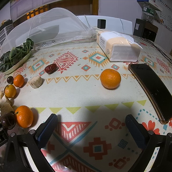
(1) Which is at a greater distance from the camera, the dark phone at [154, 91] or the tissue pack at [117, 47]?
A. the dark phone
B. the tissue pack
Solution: B. the tissue pack
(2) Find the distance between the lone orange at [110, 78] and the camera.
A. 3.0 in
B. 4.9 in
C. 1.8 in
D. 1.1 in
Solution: B. 4.9 in
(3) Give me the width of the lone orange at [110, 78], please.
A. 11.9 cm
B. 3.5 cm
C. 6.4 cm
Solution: B. 3.5 cm
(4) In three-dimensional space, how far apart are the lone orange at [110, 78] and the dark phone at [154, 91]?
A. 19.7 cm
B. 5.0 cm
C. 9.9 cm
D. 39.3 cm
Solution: C. 9.9 cm
